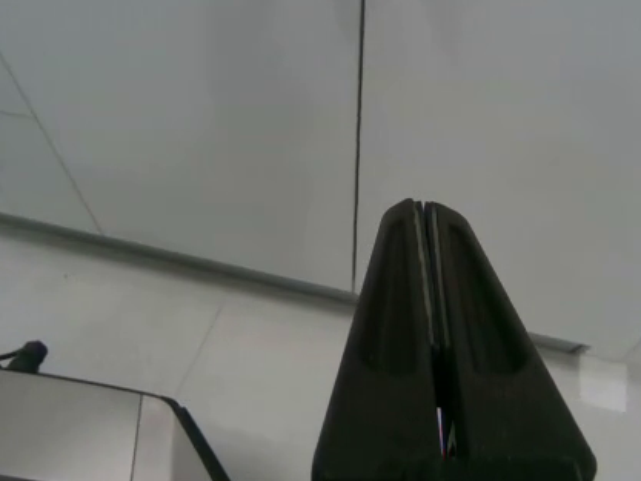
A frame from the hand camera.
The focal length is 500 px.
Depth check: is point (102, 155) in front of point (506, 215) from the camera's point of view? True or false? False.
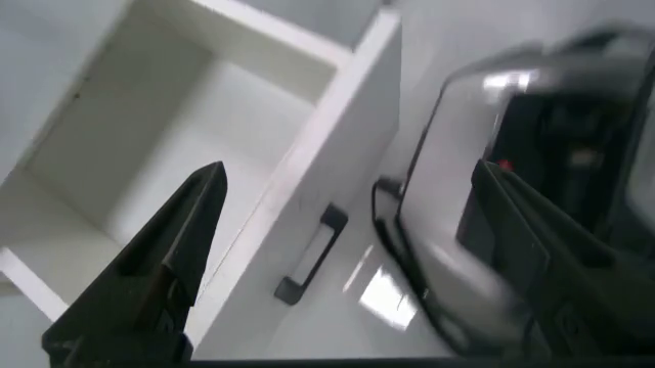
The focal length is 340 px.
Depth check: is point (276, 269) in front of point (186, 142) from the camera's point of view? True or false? True.
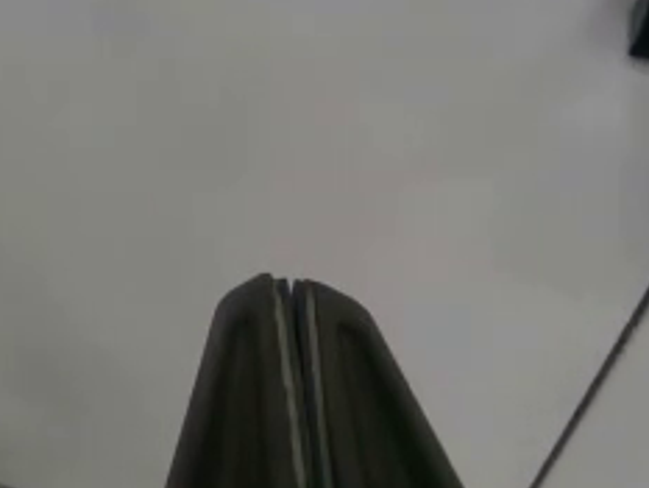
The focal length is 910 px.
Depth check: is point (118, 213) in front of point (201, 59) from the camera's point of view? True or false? False.
